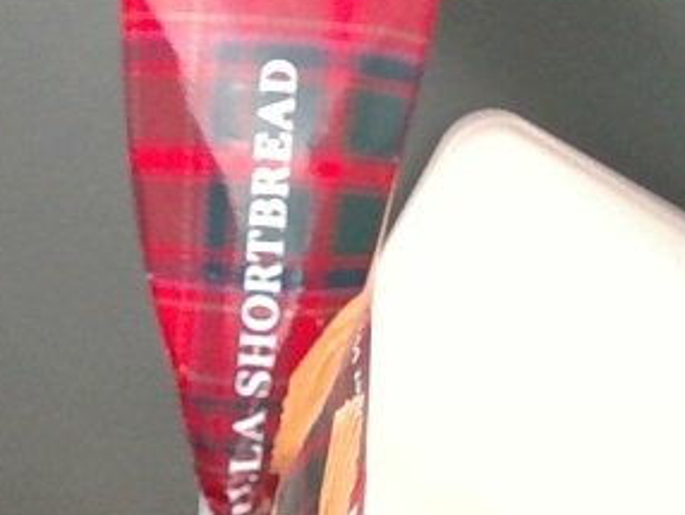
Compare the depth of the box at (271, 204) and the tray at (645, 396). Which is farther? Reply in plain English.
the tray

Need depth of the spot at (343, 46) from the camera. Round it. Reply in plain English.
11 centimetres or so.

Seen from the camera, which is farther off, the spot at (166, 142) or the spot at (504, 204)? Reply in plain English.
The farther one is the spot at (504, 204).

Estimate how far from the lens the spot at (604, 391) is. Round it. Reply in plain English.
I'd estimate 59 centimetres.

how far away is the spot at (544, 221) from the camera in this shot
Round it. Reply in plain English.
The depth is 57 centimetres.

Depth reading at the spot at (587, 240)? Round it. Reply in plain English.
57 centimetres or so.

